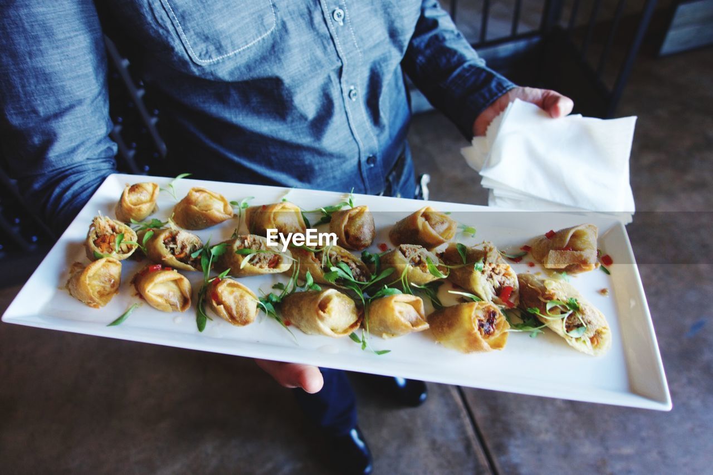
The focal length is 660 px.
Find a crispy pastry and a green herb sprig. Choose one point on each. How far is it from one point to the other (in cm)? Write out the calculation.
Crispy pastry: pixel (557, 313), depth ≈ 39.6 cm
Green herb sprig: pixel (206, 279), depth ≈ 42.9 cm
Offset in the image plane ≈ 21.8 cm
Depth offset = 42.9 - 39.6 = 3.3 cm
Total distance = √(offset in the image plane² + depth offset²) = √(21.8² + 3.3²) = 22.0 cm
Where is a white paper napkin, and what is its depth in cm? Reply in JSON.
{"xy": [555, 161], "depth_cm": 47.2}
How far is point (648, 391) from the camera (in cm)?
37.4
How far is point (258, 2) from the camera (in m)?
0.420
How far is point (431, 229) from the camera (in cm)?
43.4
